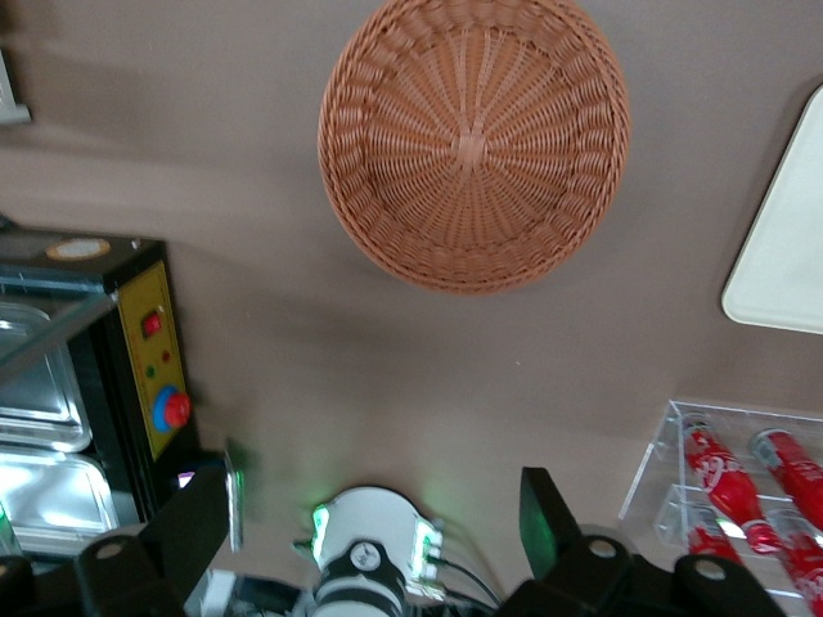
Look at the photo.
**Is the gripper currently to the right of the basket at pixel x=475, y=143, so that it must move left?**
No

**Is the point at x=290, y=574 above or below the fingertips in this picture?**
Below

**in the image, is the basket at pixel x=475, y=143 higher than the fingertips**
Yes

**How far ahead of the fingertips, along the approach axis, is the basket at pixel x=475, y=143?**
About 38.3cm

